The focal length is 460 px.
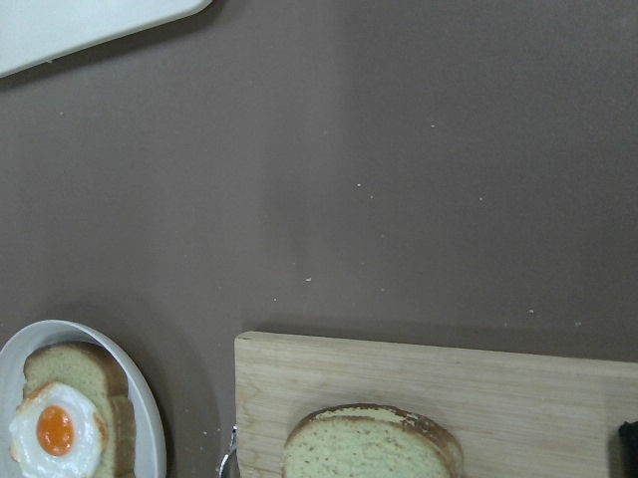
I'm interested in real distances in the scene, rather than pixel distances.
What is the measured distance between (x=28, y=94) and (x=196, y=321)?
26.6cm

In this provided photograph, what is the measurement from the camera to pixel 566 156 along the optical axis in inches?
9.37

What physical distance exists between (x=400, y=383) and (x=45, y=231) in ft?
1.095

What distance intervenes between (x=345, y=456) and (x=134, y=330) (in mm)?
201

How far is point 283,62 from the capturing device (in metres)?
0.305

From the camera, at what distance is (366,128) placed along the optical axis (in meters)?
0.282

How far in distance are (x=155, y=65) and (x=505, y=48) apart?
0.249 m

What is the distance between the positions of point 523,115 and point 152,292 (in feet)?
0.931

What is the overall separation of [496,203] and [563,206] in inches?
1.28

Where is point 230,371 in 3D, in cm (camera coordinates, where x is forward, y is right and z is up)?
(32.7, -6.3, -9.5)

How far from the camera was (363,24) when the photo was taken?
0.926ft

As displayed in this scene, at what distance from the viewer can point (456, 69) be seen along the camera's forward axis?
26.0cm

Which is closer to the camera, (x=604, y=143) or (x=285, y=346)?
(x=604, y=143)

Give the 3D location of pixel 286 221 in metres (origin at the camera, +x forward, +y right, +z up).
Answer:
(0.306, -0.022, 0.011)

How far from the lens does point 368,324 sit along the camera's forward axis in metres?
0.284

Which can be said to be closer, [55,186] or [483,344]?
[483,344]

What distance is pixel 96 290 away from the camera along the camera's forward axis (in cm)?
38.1

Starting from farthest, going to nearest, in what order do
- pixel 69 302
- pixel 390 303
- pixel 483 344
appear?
pixel 69 302, pixel 390 303, pixel 483 344

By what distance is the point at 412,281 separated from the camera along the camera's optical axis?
0.272 m

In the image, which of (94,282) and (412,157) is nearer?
(412,157)

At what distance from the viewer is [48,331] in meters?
0.381

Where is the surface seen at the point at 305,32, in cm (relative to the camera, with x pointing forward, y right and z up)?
(29.8, -1.0, 13.3)

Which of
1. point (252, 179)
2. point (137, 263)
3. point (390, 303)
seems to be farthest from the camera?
point (137, 263)
